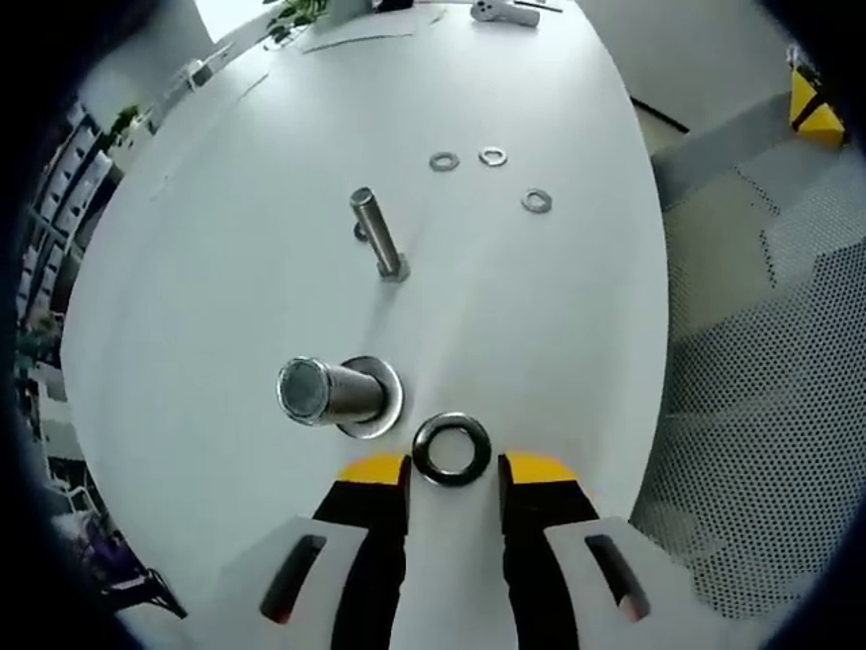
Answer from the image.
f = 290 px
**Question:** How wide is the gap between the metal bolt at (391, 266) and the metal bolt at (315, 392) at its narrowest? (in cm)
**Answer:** 5.2

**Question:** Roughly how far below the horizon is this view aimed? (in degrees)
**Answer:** 73

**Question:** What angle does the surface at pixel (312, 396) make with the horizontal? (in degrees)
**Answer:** 13

